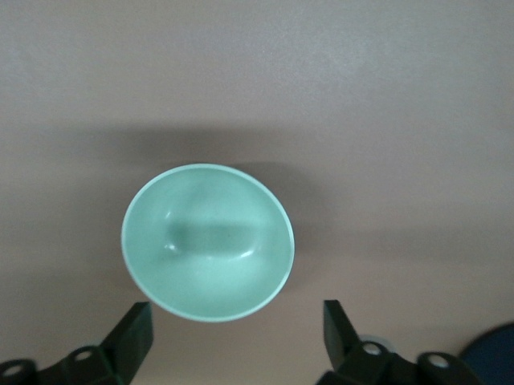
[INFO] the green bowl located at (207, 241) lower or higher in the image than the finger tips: higher
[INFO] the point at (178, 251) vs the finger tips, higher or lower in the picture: higher
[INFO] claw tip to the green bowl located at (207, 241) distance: 13.6 cm
